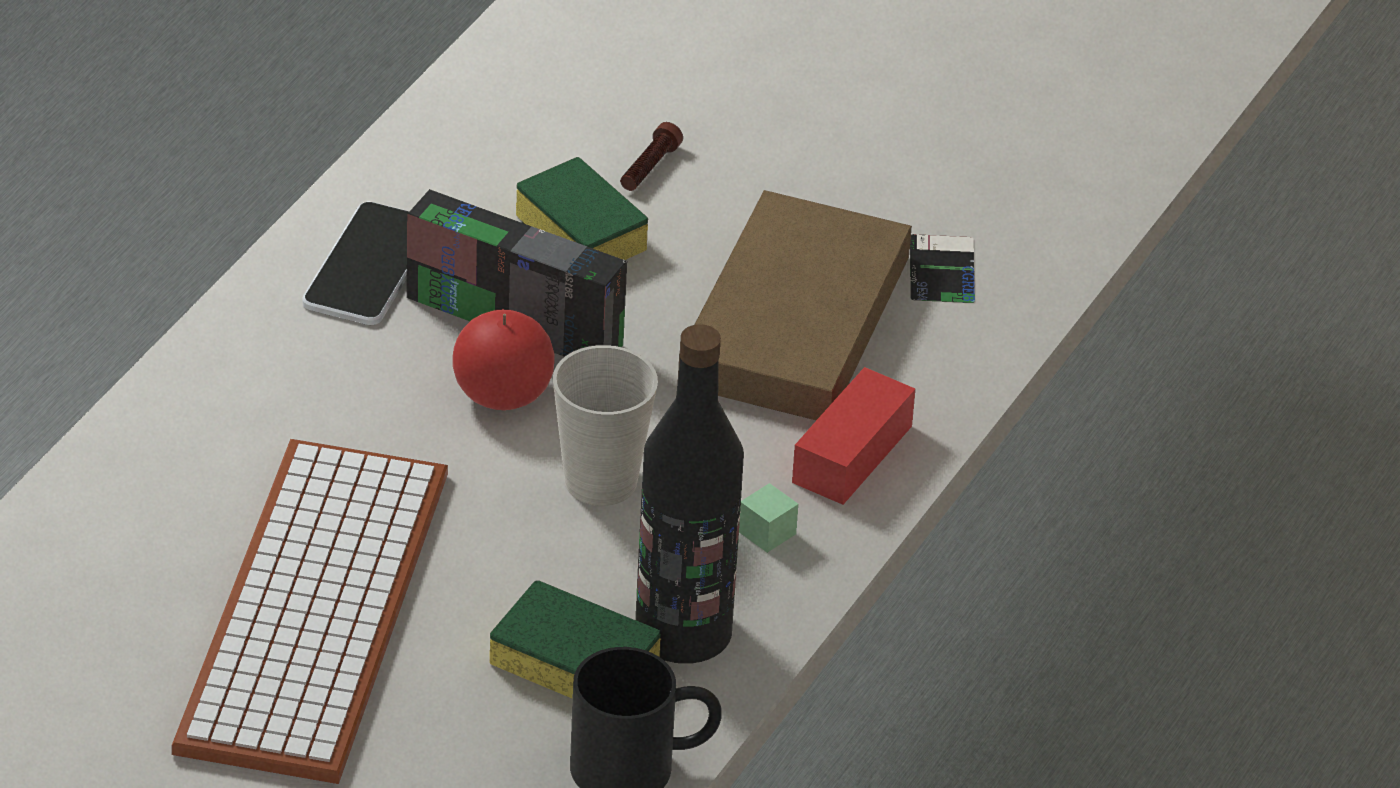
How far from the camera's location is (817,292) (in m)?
4.52

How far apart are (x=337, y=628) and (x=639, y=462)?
0.30 meters

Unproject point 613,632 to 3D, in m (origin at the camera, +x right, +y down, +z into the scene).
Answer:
(-0.067, 0.184, 4.209)

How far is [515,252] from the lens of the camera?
4.45 m

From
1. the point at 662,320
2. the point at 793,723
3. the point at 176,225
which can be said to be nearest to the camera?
the point at 662,320

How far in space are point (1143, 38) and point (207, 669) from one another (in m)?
1.15

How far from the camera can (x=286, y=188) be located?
5747 millimetres

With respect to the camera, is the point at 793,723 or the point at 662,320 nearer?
the point at 662,320

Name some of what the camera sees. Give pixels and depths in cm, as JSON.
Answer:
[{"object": "bolt", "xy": [652, 154], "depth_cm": 467.5}, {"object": "sponge", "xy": [582, 209], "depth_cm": 458.7}]

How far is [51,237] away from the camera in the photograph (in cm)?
567.0

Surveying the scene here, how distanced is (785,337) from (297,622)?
0.51 meters

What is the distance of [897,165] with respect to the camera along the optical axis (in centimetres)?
470.8

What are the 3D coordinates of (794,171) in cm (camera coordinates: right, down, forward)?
(8.1, -19.1, 469.5)

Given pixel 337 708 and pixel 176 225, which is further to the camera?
pixel 176 225

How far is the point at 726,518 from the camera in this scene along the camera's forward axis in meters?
4.15

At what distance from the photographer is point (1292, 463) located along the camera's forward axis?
18.015 feet

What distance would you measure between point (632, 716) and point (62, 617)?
0.48 meters

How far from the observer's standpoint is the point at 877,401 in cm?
441.3
